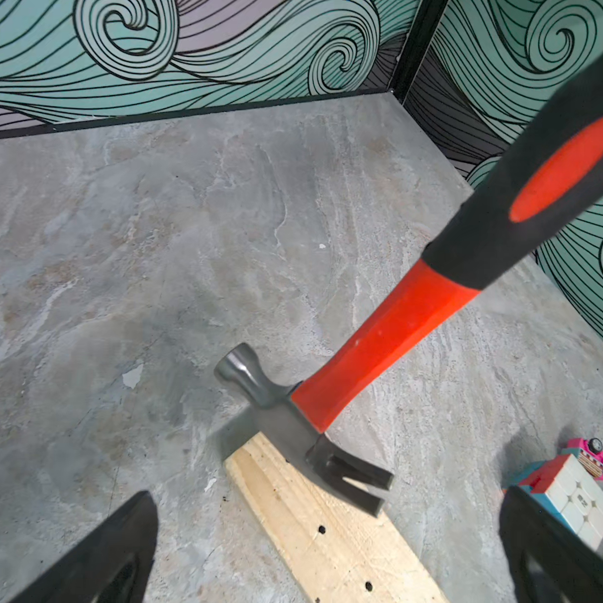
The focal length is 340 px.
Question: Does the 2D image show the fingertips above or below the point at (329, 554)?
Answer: above

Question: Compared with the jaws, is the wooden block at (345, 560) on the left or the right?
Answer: right

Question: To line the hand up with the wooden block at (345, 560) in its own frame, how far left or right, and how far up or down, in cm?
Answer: right by 1.4, down by 18.1

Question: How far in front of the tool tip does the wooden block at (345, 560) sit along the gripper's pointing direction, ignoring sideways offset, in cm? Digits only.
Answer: 8.2

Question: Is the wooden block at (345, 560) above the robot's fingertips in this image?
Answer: no

